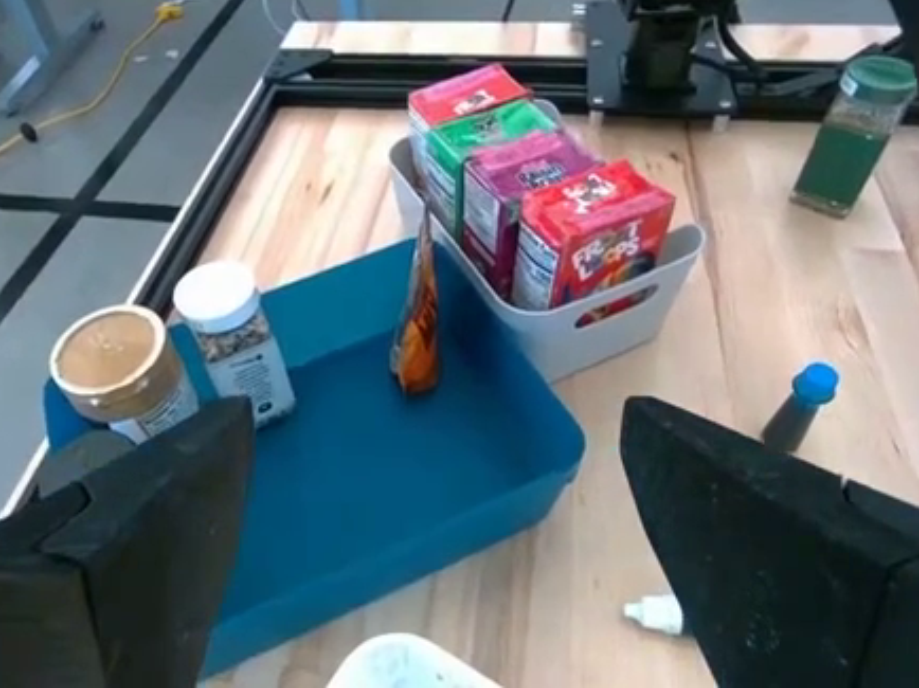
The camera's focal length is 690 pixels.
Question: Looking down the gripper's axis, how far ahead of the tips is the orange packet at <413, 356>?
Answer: About 11.3 inches

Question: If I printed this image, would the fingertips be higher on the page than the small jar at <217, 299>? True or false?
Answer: False

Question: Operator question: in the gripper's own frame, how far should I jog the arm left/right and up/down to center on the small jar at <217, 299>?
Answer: Left by 3.9 inches, then down by 2.5 inches

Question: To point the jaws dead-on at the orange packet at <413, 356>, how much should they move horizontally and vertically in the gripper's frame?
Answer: Right by 0.4 inches, then down by 4.4 inches

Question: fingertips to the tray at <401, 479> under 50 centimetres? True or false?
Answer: True

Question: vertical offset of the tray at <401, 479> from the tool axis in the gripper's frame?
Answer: Down by 6.9 inches

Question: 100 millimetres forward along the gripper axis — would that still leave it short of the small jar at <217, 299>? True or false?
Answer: True

